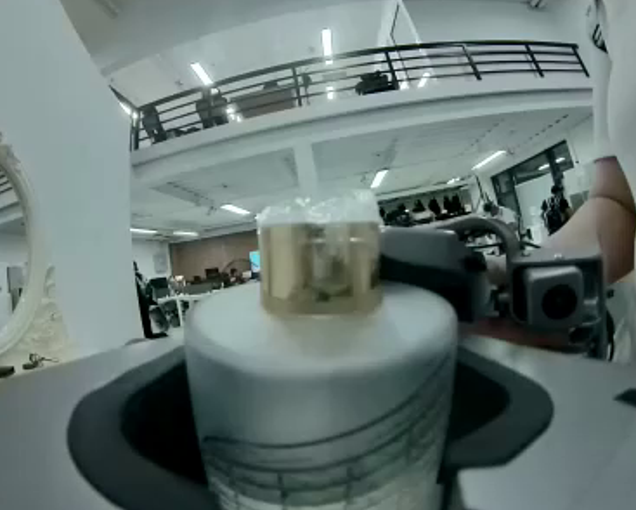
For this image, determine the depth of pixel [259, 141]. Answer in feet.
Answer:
9.9 ft
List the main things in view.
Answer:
Bottle, gripper jaws, camera device, person's arm, ornate mirror, balcony railing, ceiling lights
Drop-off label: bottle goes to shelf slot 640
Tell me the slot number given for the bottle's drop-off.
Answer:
The bottle should go to shelf slot 640.
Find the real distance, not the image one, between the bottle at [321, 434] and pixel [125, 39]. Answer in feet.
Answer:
19.0 ft
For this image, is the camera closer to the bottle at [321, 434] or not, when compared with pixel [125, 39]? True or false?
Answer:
true
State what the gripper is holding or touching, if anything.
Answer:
A pale bottle with a gold band near its top sits between the dark gripper jaws.
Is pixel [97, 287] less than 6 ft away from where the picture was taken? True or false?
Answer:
true
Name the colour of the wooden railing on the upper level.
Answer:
The railing is black and looks metal, not wooden.
